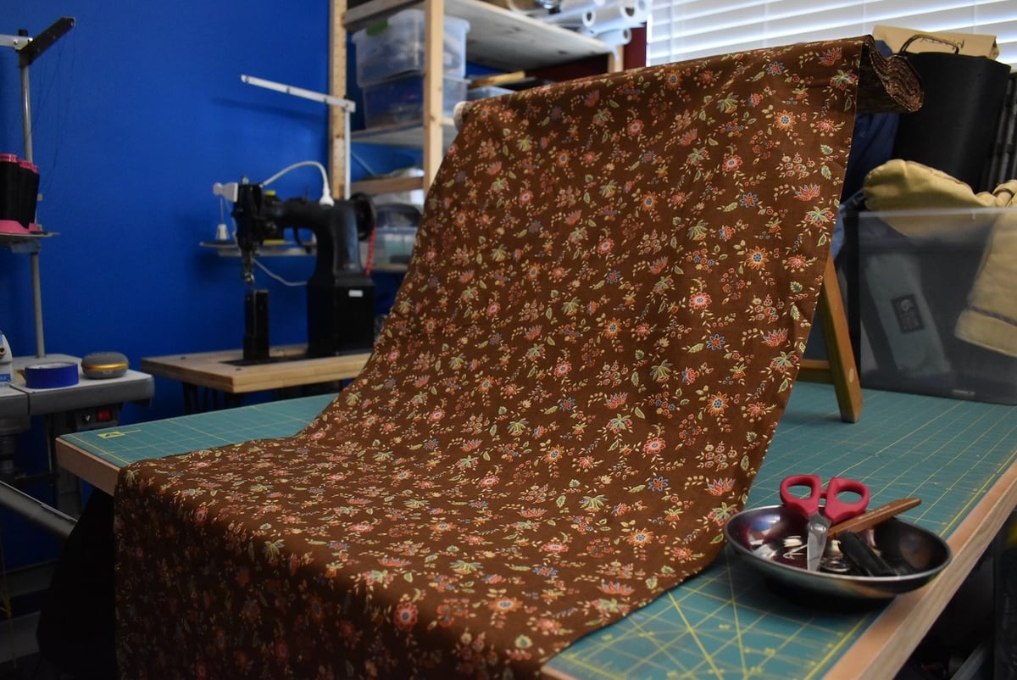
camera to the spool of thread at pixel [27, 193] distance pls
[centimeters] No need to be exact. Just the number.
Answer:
192
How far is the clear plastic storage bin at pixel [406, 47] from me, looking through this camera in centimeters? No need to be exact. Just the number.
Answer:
258
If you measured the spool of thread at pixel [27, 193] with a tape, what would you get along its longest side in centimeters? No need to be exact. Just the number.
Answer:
13
